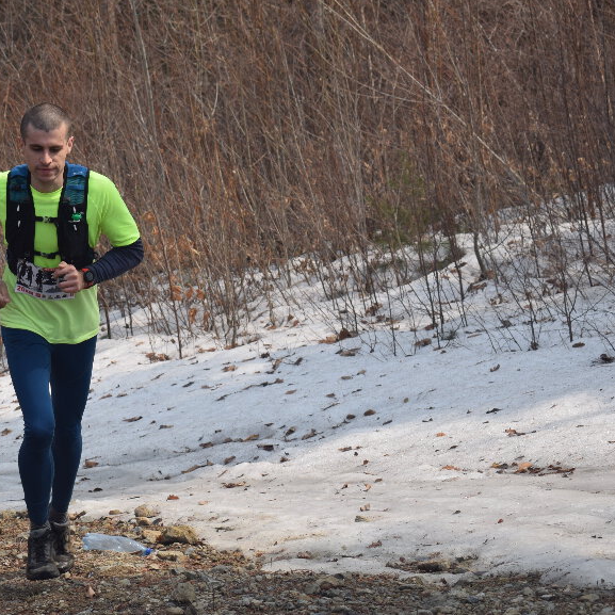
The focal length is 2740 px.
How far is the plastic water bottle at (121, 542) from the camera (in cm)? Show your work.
Edges: (82, 544), (153, 550)
Physical size ≈ 30.7 cm
Apparent size = √((153 − 82)² + (550 − 544)²) = 71 px
Depth = focal length × physical size / apparent size = 2740 × 30.7 / 71 = 1184.8 cm
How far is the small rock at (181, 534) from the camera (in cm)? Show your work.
Edges: (156, 540), (201, 539)
Physical size ≈ 19.2 cm
Apparent size = √((201 − 156)² + (540 − 539)²) = 45 px
Depth = focal length × physical size / apparent size = 2740 × 19.2 / 45 = 1169.1 cm
